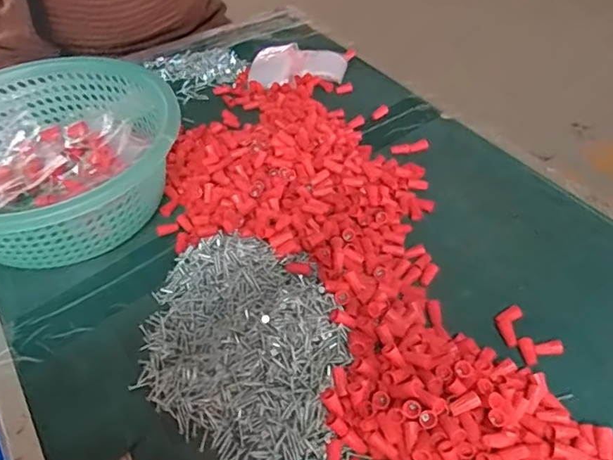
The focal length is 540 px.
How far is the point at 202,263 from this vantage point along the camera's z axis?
49.8cm

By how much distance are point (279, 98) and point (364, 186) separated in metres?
0.23

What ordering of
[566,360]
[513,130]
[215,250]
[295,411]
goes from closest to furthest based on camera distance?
[295,411]
[566,360]
[215,250]
[513,130]

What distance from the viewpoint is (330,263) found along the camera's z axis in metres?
0.49

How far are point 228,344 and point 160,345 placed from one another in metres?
0.06

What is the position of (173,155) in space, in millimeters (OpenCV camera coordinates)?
(-158, -88, 636)

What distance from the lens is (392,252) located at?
0.53m

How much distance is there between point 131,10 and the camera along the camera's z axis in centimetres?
91.2

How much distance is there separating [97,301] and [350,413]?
0.27 meters

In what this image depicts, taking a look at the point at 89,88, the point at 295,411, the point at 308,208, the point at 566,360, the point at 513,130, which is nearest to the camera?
the point at 295,411

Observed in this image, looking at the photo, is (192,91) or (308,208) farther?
(192,91)

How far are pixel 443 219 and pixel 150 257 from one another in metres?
0.31

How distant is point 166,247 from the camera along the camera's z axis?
21.83 inches

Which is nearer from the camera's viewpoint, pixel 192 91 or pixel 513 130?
pixel 192 91

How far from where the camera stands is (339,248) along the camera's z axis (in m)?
0.51

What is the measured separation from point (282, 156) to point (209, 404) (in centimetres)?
29.6

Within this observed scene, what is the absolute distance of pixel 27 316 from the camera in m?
0.50

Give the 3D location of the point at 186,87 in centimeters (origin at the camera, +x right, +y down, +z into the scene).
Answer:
(-17.4, -20.5, 78.0)

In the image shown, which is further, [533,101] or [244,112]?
[533,101]

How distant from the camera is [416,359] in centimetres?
41.6

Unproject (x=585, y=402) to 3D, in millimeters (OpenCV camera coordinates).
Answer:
(217, 135, 419)

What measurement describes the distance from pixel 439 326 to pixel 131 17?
2.490ft

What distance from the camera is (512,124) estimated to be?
2.27 metres
